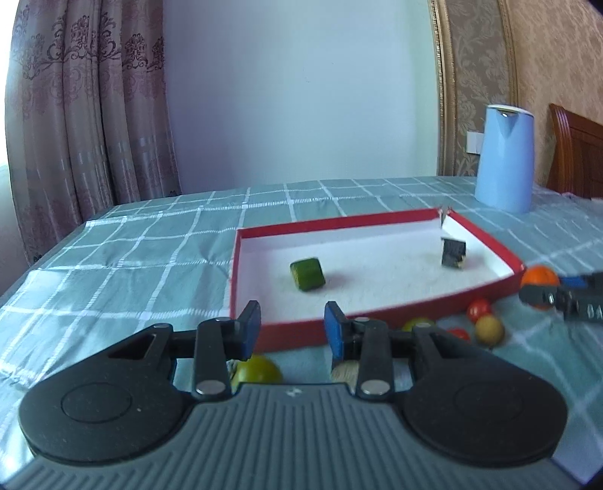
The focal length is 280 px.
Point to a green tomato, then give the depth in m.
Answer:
(258, 370), 0.168 m

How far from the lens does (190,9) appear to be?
936 mm

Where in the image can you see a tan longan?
(489, 331)

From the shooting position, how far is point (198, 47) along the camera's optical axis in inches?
40.44

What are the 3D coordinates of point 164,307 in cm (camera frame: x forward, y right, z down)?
(27.3, -13.8, 7.3)

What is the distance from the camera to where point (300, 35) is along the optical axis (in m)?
0.963

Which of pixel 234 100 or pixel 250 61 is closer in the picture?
pixel 250 61

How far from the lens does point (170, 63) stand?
1068mm

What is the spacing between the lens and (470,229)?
1.130ft

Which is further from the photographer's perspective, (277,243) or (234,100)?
(234,100)

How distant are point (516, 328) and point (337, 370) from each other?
190 mm

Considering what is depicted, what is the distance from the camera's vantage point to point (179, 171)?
131.1 centimetres

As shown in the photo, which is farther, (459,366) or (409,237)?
(409,237)

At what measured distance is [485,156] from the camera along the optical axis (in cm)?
50.9

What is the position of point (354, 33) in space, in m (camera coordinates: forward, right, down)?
(0.921, 0.251, -0.855)

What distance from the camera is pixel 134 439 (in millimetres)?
38

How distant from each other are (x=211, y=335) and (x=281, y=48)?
1.242m

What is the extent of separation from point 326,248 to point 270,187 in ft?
1.174

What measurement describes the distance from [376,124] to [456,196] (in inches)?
25.22

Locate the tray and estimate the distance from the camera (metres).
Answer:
(486, 236), 0.311 metres

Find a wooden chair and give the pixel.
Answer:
(577, 158)
